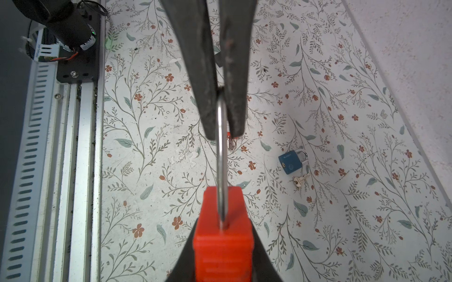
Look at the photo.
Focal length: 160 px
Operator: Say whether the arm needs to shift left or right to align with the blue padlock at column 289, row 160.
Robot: Right, I think.
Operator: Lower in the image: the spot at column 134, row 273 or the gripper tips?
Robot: In the image, the spot at column 134, row 273 appears lower than the gripper tips.
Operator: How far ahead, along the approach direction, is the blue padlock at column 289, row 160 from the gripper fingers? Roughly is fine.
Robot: About 20 centimetres along the axis.
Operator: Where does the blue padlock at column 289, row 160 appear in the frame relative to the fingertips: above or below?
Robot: In the frame, the blue padlock at column 289, row 160 is above the fingertips.
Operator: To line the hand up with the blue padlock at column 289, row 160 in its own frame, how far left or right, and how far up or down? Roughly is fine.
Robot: Move the gripper 14 centimetres right and 10 centimetres down.
